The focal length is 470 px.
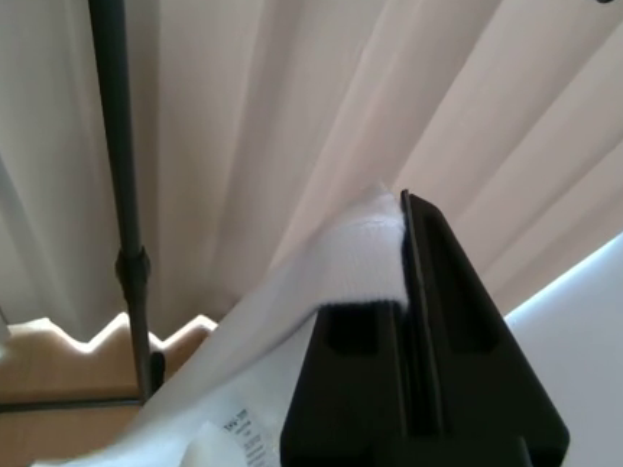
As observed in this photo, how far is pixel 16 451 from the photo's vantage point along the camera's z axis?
1077 mm

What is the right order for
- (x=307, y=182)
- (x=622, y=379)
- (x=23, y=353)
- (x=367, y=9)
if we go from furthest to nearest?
(x=23, y=353) → (x=622, y=379) → (x=307, y=182) → (x=367, y=9)

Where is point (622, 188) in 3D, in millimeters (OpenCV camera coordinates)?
(649, -94, 914)

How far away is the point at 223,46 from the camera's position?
0.623m

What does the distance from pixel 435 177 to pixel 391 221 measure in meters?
0.744

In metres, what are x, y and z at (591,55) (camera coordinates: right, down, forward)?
(0.400, -0.254, 0.625)

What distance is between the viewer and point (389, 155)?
0.781 metres

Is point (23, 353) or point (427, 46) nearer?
point (427, 46)

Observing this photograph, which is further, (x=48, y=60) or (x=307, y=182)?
(x=307, y=182)

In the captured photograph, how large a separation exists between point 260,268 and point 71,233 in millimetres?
352

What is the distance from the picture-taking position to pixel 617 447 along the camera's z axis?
0.973 metres

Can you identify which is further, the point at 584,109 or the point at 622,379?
the point at 622,379

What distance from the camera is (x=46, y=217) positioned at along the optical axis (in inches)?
31.75

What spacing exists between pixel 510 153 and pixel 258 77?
1.478 feet

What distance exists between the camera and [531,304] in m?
1.281

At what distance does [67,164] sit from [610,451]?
1.219 metres

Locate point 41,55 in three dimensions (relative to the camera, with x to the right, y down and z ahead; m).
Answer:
(-0.322, -0.214, 0.594)

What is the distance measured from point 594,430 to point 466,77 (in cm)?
90.5

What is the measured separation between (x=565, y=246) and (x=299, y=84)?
80.1 cm

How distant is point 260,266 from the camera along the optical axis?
1.004m

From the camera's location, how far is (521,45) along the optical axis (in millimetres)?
604

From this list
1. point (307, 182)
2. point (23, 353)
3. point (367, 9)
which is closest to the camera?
point (367, 9)

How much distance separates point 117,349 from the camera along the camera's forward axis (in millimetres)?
1251
